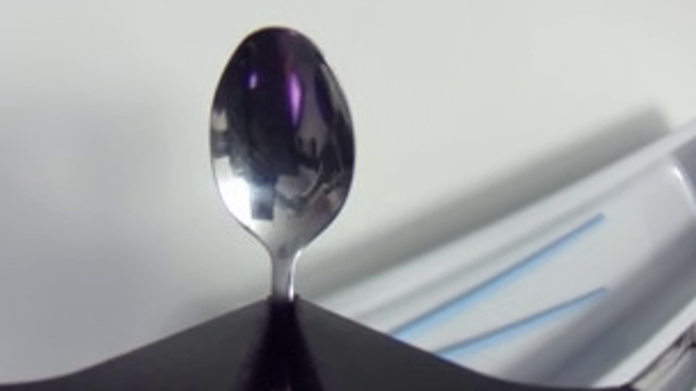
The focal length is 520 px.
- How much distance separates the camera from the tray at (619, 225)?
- 29.2 centimeters.
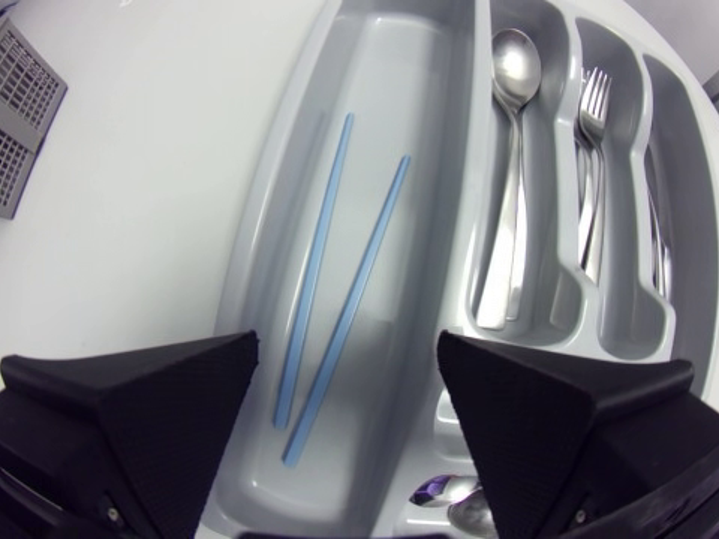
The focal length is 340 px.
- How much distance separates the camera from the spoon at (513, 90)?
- 18.1 centimeters.
